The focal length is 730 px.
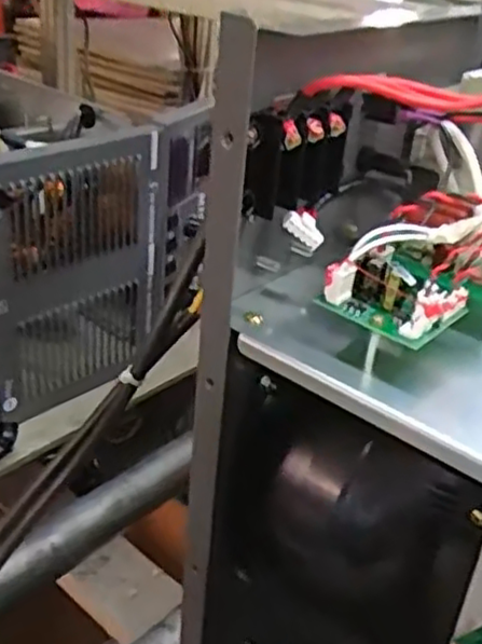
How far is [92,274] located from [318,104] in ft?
1.407

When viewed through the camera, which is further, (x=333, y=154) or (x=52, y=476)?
(x=52, y=476)

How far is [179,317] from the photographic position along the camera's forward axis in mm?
423

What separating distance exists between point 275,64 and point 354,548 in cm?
28.2

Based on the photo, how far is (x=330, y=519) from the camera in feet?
1.445

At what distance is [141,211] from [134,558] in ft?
1.408

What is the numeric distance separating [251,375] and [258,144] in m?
0.144

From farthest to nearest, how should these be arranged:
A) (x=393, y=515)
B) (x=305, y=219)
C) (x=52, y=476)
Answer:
(x=52, y=476), (x=393, y=515), (x=305, y=219)

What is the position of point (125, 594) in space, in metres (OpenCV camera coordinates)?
(-0.137, 0.324, 0.868)

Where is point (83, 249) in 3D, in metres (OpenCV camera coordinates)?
(-0.159, -0.073, 0.729)

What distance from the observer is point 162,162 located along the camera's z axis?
2.411 ft

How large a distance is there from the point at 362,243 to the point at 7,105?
74.2 centimetres

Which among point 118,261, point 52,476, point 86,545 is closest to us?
point 52,476

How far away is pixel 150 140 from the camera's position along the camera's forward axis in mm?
706

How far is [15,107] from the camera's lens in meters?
0.943

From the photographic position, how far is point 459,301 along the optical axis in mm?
339

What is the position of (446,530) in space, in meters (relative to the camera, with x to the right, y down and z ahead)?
(0.111, 0.112, 0.399)

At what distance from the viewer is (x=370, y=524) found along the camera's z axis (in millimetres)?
428

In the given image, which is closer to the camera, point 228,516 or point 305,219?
point 305,219

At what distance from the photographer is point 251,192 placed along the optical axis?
34.4cm

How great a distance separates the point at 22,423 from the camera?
2.461 feet

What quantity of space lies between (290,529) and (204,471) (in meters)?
0.091

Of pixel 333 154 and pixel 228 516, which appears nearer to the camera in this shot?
pixel 333 154
